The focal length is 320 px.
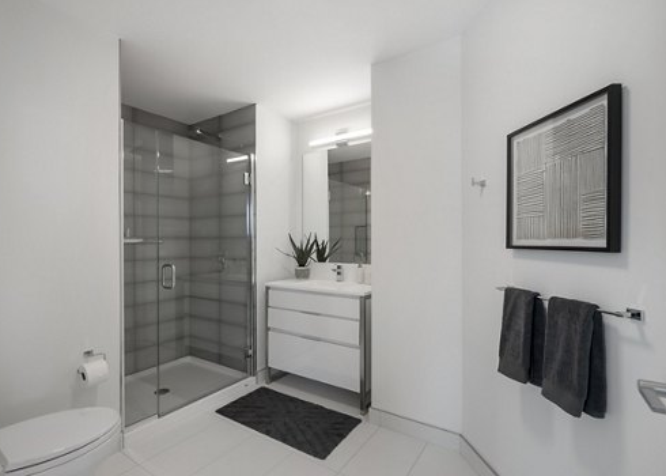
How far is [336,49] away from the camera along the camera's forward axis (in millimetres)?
2078

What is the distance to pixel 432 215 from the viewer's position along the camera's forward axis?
2003 mm

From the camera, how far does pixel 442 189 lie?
1.98 metres

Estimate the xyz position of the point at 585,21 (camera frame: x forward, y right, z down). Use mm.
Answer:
(1162, 876, -753)

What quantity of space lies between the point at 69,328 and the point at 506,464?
2320 millimetres

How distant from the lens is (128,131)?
7.39 feet

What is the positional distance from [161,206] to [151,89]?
3.11 ft

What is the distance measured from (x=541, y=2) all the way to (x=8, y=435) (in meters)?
2.77

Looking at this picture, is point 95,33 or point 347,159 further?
point 347,159

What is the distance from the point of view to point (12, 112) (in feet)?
4.85

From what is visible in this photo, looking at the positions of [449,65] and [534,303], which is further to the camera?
[449,65]

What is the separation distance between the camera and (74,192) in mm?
1672

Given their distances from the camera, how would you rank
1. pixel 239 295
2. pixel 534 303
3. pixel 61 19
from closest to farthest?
1. pixel 534 303
2. pixel 61 19
3. pixel 239 295

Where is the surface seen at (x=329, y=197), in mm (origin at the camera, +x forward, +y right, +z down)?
(2958, -38, -365)

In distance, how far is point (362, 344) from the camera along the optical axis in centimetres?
228

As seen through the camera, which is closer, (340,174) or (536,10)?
(536,10)

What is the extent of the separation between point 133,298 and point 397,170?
2167 mm

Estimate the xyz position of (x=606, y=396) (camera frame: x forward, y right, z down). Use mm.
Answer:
(1062, 893, 520)

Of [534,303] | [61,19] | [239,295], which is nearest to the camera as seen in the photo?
[534,303]

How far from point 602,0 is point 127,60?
2527 millimetres

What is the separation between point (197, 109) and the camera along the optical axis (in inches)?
117

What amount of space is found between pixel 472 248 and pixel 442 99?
0.92 metres

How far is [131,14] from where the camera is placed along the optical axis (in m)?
1.70
